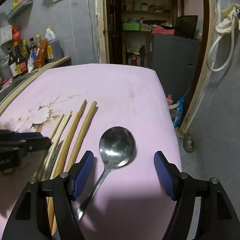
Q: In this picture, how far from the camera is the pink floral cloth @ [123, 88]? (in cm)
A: It's about 24.5 centimeters away.
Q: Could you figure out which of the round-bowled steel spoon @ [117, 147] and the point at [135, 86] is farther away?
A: That's the point at [135, 86].
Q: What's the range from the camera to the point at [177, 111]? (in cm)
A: I'd say 103.3 centimeters.
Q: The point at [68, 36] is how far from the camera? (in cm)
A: Close to 53.4 centimeters.
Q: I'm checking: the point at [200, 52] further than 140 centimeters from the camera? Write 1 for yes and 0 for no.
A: 0
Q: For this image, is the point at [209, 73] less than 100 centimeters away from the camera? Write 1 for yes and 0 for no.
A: 1
